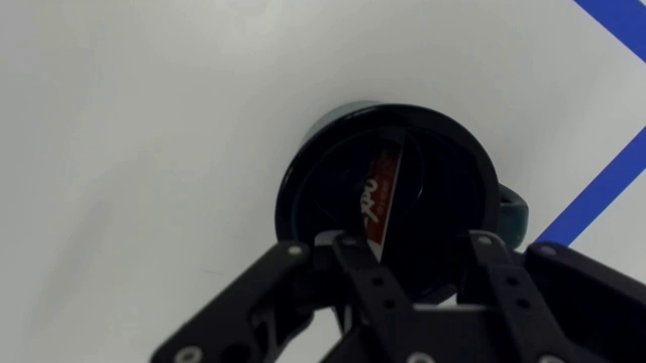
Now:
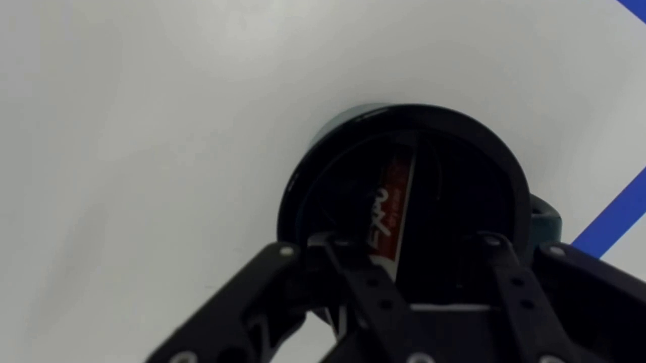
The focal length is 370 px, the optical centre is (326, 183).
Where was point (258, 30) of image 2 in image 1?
[255, 30]
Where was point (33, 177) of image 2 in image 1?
[37, 166]
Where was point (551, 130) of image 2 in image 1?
[525, 128]
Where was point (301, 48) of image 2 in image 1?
[295, 47]
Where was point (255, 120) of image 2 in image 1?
[251, 114]
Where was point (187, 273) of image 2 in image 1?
[185, 259]
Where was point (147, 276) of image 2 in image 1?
[146, 261]
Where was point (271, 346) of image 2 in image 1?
on the gripper
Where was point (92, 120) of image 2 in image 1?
[95, 112]
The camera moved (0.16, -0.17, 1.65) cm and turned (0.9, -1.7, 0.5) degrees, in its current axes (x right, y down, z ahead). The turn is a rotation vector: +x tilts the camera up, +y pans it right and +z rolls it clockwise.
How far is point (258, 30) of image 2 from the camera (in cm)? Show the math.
In image 1: (255, 30)
Lens distortion: small
Without the rotation = (255, 30) rotated by (-0.9, 1.7, -0.5) degrees = (265, 38)
Shift in y = 38 - 30 = 8 px, too small to triangulate
Depth by eye ≈ 21.5 cm
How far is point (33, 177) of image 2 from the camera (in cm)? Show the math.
In image 1: (37, 166)
Lens distortion: small
Without the rotation = (37, 166) rotated by (-0.9, 1.7, -0.5) degrees = (54, 175)
Shift in x = 54 - 33 = 21 px
Pixels from centre = 54 - 326 = -272 px
Depth = (focal length · move right - pixels from centre · move ahead) / shift = (370 · 0.16 - (-272) · 1.65) / 21 = (59.2 - (-448.8)) / 21 = 508 / 21 = 24.2 cm
